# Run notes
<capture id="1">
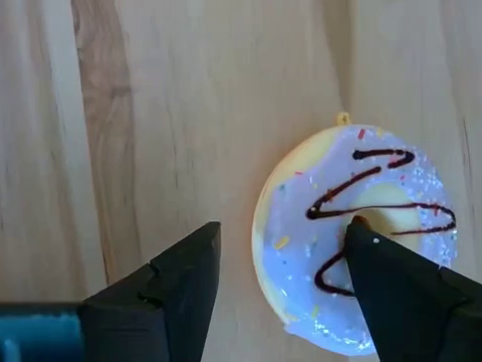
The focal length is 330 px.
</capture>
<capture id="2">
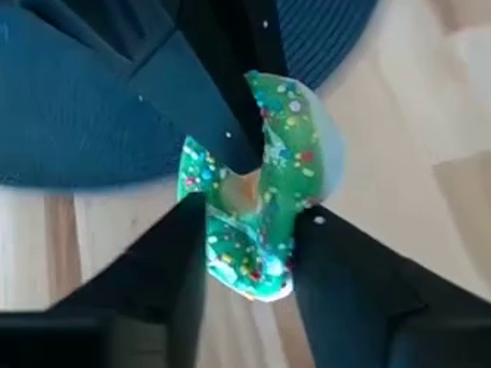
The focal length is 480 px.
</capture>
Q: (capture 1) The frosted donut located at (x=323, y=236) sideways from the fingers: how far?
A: right 10 mm
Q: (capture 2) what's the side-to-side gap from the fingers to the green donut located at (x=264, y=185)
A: right 2 mm
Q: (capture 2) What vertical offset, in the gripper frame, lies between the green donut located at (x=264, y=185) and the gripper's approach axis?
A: up 7 mm
